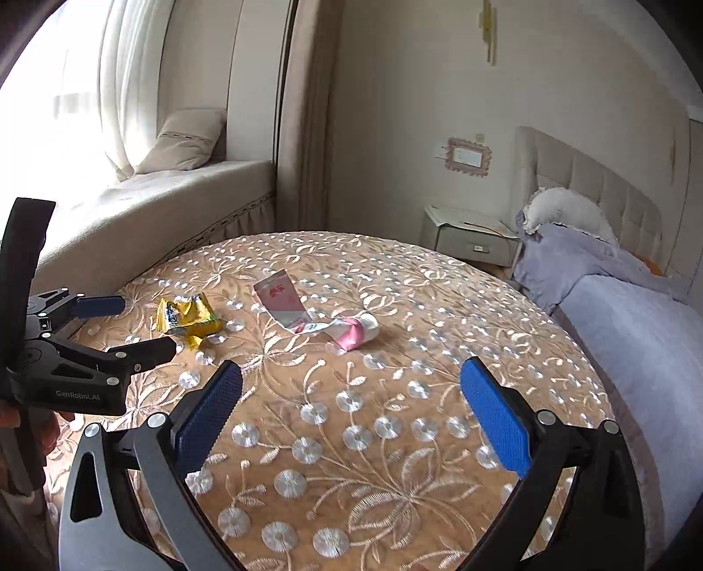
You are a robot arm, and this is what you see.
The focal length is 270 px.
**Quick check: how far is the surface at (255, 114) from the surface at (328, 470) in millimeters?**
1230mm

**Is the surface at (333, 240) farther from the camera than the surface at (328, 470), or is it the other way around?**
The surface at (333, 240)

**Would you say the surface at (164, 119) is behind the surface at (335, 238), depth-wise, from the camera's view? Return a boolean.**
True

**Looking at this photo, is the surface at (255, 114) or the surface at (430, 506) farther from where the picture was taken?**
The surface at (255, 114)

